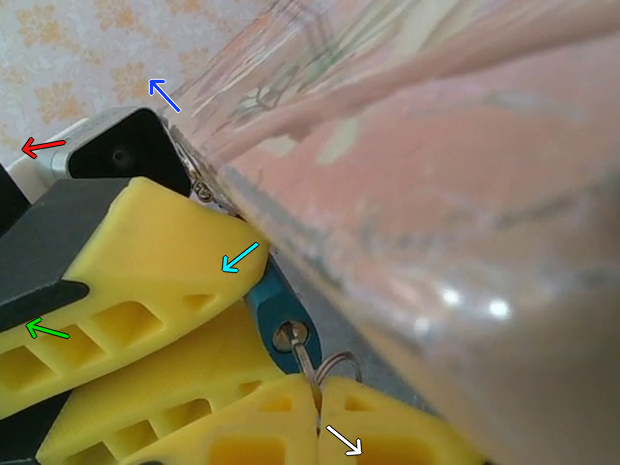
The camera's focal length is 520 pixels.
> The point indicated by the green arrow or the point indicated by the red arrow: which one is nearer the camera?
the point indicated by the green arrow
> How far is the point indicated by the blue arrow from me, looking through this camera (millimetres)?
approx. 697 mm
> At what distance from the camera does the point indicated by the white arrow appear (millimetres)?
approx. 71 mm
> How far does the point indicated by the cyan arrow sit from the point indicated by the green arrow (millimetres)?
approx. 38 mm
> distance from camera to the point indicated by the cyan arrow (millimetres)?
approx. 108 mm
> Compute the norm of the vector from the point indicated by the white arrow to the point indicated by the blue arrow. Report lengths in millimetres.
approx. 704 mm
